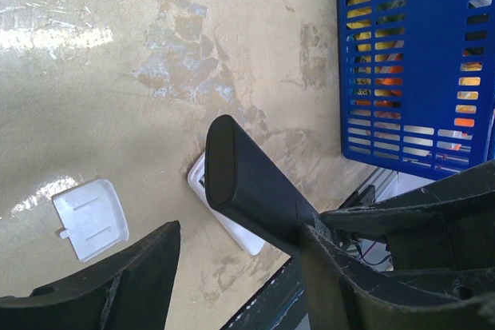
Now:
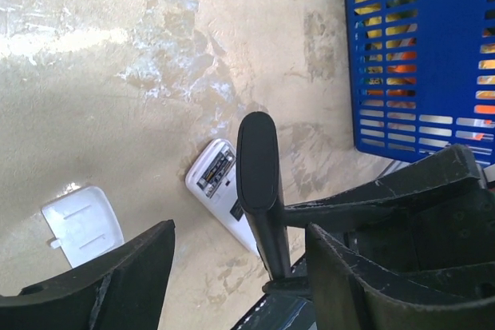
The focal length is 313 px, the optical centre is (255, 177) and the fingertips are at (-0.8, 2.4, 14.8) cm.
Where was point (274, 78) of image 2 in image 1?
[271, 84]
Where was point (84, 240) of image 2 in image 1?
[91, 231]
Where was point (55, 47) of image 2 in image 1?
[74, 43]
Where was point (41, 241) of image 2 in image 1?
[50, 231]
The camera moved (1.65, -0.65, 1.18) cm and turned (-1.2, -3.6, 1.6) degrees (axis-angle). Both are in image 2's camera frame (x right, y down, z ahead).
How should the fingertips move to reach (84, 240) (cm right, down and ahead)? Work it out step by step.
Same point in image 1: (91, 231)
Lens distortion: small
Without the rotation = (91, 231) rotated by (1.2, 3.6, -1.6) degrees = (117, 227)
Parallax in x = 117 - 84 = 33 px
Pixels from centre = 117 - 255 = -138 px
Depth = (focal length · move right - pixels from centre · move ahead) / parallax = (313 · 1.65 - (-138) · 1.18) / 33 = (516.45 - (-162.84)) / 33 = 679.29 / 33 = 20.6 cm
Right of the camera ≈ -11.5 cm
Down from the camera ≈ 4.2 cm
Offset = (right, down, depth) - fingertips = (-11.5, 4.2, 20.6) - (-0.8, 2.4, 14.8) = (-10.7, 1.8, 5.8) cm
Would closing now pinch that exact spot? no
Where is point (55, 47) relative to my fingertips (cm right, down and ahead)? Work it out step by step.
Same point in image 1: (74, 43)
Lens distortion: small
Without the rotation = (74, 43) rotated by (1.2, 3.6, -1.6) degrees = (94, 45)
Parallax in x = 94 - 55 = 39 px
Pixels from centre = 94 - 255 = -161 px
Depth = (focal length · move right - pixels from centre · move ahead) / parallax = (313 · 1.65 - (-161) · 1.18) / 39 = (516.45 - (-189.98)) / 39 = 706.43 / 39 = 18.1 cm
Right of the camera ≈ -11.8 cm
Down from the camera ≈ -7.6 cm
Offset = (right, down, depth) - fingertips = (-11.8, -7.6, 18.1) - (-0.8, 2.4, 14.8) = (-11.0, -10.0, 3.3) cm
Would closing now pinch that exact spot? no
